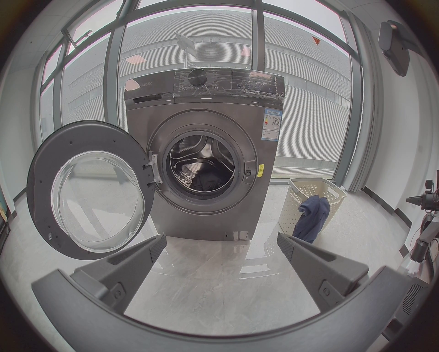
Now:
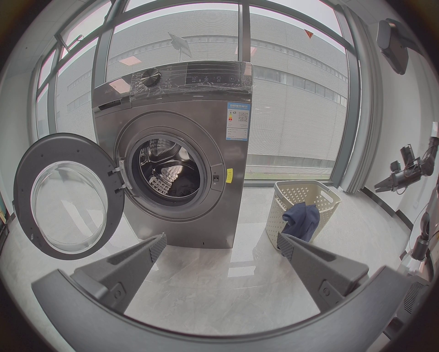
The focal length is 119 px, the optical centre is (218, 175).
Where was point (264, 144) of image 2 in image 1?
hidden
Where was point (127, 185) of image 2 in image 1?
[157, 179]
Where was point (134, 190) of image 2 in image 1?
[163, 185]
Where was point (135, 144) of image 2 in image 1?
[173, 139]
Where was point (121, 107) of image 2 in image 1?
[160, 102]
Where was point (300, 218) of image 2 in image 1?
[315, 208]
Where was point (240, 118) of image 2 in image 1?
[274, 122]
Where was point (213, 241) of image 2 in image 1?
[236, 233]
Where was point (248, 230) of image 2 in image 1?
[263, 224]
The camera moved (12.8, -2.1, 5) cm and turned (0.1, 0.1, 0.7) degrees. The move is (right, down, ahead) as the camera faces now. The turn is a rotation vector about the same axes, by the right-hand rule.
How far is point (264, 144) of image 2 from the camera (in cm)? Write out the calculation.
Match in image 1: hidden, so can't triangulate
Estimated depth ≈ 114.8 cm
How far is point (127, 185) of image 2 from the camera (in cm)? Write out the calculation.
Match in image 1: (157, 179)
Lens distortion: too large to triangulate
Estimated depth ≈ 43.4 cm
